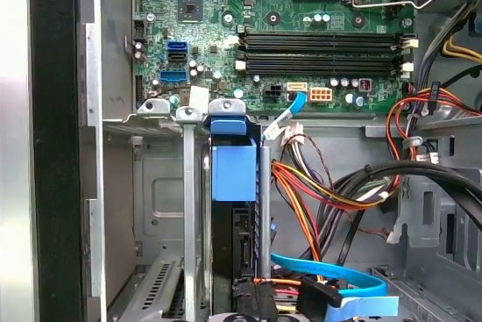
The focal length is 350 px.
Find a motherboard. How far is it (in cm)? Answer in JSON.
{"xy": [254, 29], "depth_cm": 29.9}
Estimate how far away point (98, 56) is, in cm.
15.0
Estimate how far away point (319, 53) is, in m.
0.299
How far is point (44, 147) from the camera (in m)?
0.144
